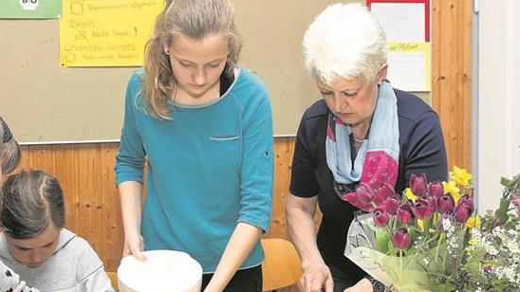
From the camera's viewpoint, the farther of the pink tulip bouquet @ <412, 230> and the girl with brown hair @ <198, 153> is the girl with brown hair.
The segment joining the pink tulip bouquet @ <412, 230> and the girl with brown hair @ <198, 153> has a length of 0.83 m.
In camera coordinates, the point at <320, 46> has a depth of 2.63 m.
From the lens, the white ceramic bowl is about 2.47 m away.
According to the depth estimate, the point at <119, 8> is 3.59 m from the camera.
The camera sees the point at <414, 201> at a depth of 2.15 m.
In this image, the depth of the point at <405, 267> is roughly 2.16 m.
